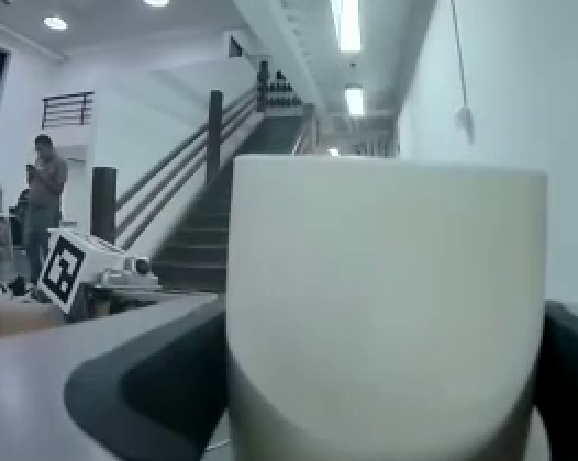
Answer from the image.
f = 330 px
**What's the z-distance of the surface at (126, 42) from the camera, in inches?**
I'd say 249.6 inches.

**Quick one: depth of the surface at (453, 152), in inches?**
Its depth is about 59.0 inches.

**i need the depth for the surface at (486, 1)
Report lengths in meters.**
Estimated at 0.804 meters.

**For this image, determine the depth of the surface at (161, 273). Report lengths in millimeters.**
Somewhere near 3258 millimeters.

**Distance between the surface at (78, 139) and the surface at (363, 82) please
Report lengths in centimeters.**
They're about 554.5 centimeters apart.

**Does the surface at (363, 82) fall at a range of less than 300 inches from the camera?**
Yes.

